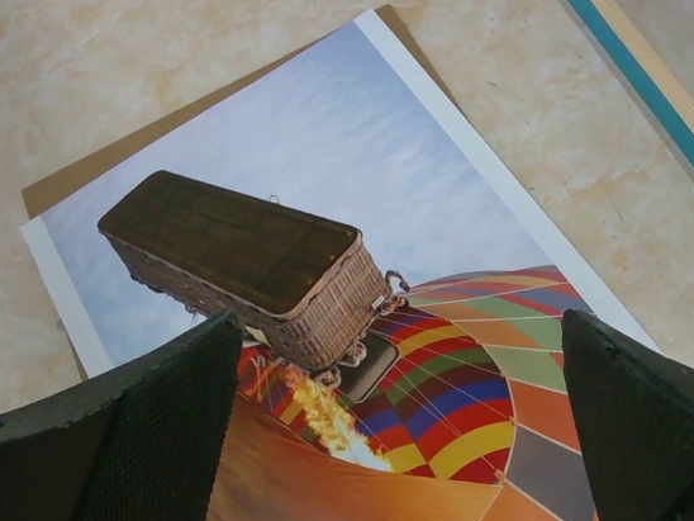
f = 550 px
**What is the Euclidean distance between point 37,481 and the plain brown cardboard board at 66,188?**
approx 389 mm

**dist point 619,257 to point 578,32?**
Just about 172 mm.

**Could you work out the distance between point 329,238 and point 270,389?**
Close to 102 mm.

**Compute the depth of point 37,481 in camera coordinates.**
That's 69 mm.

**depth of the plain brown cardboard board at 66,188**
The depth is 414 mm.

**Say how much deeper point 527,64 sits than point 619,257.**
By about 52 mm.

